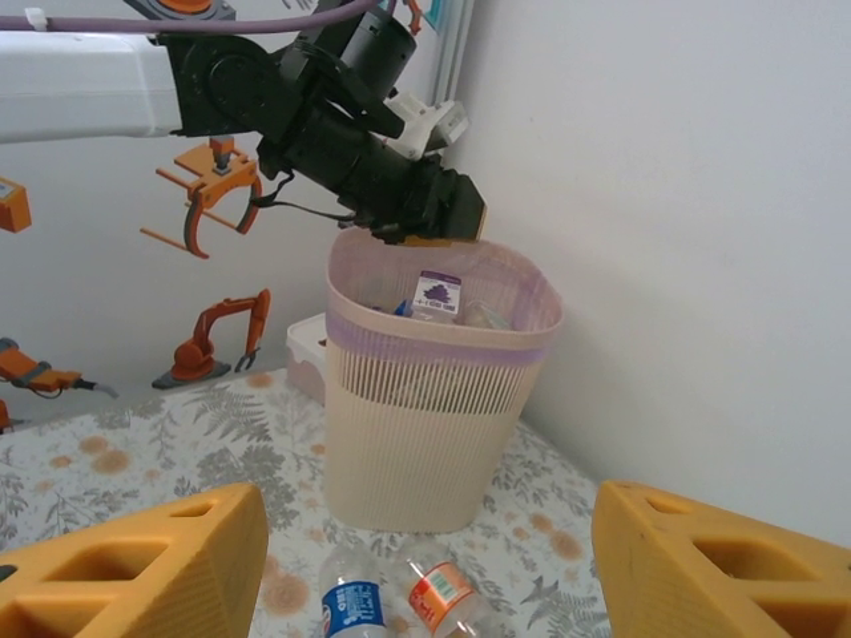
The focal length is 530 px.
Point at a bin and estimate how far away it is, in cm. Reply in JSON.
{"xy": [427, 398], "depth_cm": 51.1}
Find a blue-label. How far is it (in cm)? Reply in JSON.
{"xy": [353, 604], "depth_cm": 47.6}
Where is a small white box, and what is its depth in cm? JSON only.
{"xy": [306, 335], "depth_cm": 81.1}
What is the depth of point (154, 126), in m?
0.315
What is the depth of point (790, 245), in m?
0.572
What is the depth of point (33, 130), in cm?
29.2
